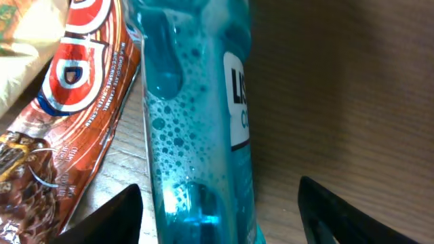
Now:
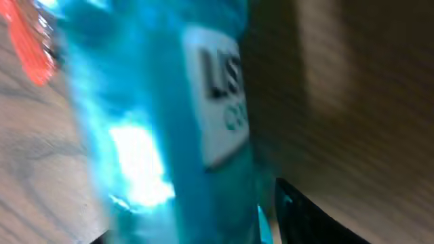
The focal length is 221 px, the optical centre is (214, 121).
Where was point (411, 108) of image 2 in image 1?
[403, 170]
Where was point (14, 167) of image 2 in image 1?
out of view
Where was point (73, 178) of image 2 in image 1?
out of view
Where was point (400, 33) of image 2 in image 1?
[382, 124]
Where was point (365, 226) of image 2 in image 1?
out of view
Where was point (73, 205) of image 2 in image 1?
out of view
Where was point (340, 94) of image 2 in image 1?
[358, 171]
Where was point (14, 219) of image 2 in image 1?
out of view
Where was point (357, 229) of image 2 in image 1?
out of view
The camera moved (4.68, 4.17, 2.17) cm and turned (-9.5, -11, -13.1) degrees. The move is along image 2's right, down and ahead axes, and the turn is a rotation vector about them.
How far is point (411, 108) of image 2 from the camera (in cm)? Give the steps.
Match in image 1: (403, 170)
Lens distortion: small
With the camera's turn undone = (403, 170) rotated by (9.5, 11, 13.1) degrees = (464, 192)
Shift in y = 192 - 108 = 84 px
Pixels from centre = 192 - 121 = 71 px
Depth = (focal length × move down - pixels from centre × move ahead) / shift = (221 × 4.17 - 71 × 2.17) / 84 = (921.57 - 154.07) / 84 = 767.5 / 84 = 9.1 cm
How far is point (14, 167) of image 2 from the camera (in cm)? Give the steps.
Match in image 1: out of view, so can't triangulate
Estimated depth ≈ 12.5 cm
